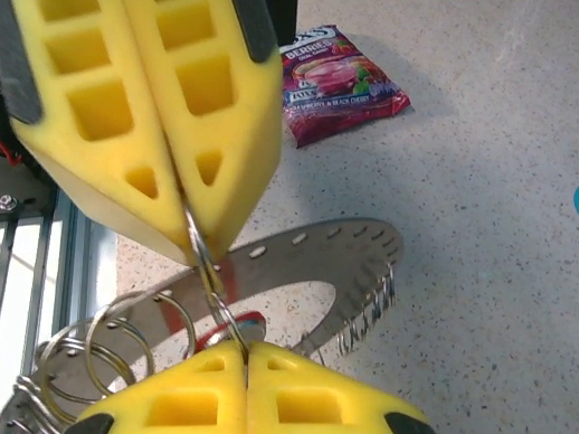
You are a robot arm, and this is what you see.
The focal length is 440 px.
Prompt: how far forward along the gripper's pointing direction is the red snack packet relative to the finger tips
(Unit: cm)
Response: about 36.5 centimeters

Prompt: Give me the side offset to the red snack packet, measured from the fingertips. (Unit: cm)
Response: 9.1 centimeters to the right

